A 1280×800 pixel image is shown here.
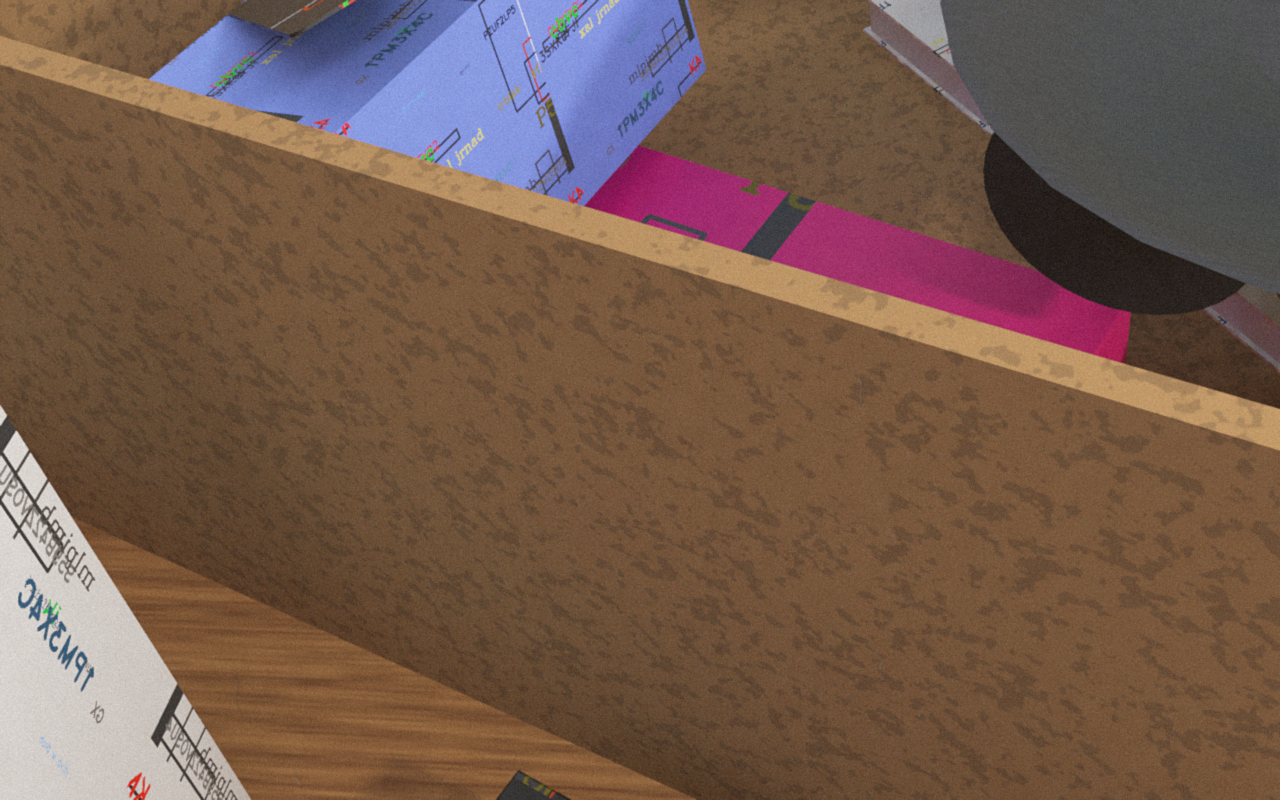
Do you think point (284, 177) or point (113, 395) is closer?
point (284, 177)

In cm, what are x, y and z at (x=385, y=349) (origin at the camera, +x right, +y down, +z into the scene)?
(-4.5, -0.9, 30.4)

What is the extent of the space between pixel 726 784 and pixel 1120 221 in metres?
0.152

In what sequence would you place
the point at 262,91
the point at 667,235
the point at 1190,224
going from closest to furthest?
1. the point at 667,235
2. the point at 1190,224
3. the point at 262,91

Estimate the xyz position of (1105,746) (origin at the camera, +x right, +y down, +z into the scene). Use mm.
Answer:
(74, 55, 275)

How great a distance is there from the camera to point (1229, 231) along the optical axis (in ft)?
0.890

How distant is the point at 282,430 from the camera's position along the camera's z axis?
351 mm

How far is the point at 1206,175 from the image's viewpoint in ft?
0.950

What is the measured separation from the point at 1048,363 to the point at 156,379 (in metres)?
0.211

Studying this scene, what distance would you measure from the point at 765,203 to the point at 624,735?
14.6cm

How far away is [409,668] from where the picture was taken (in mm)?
410

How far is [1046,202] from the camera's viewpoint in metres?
0.364

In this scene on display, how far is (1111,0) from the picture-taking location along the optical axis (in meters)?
0.339

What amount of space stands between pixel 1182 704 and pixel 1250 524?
0.047m

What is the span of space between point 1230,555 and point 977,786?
0.315ft

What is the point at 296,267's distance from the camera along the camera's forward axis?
0.982 ft

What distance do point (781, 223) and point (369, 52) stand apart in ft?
0.378

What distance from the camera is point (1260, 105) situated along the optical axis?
0.311 meters

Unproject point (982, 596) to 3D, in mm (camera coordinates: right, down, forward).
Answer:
(52, 30, 263)

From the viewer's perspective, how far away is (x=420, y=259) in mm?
276

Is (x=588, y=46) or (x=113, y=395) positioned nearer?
(x=113, y=395)

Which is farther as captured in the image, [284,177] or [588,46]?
[588,46]

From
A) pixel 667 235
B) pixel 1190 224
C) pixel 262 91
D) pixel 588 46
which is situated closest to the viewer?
pixel 667 235
